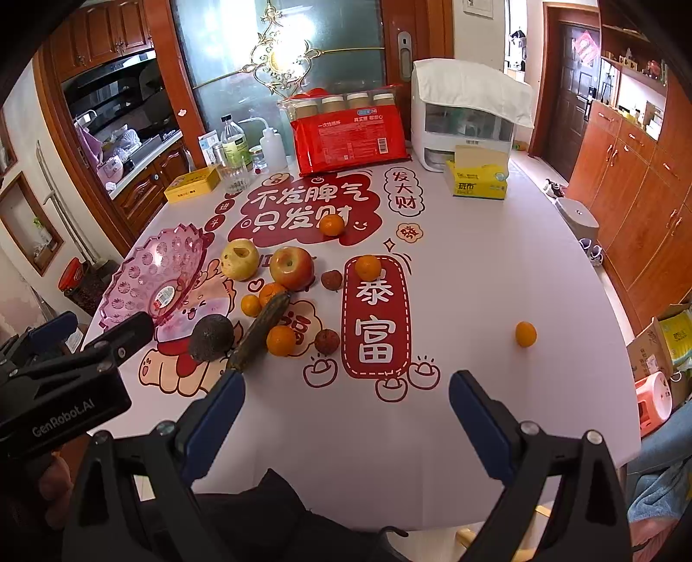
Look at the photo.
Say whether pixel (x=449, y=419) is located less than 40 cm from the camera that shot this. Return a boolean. true
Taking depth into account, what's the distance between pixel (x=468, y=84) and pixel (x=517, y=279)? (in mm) Estimated: 431 mm.
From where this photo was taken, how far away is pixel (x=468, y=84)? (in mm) 388 mm, roughly.
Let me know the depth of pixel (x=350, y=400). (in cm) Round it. 30 cm from the camera.
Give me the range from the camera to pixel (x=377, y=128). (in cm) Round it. Roughly 56 cm.
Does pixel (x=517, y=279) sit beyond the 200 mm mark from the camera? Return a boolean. true
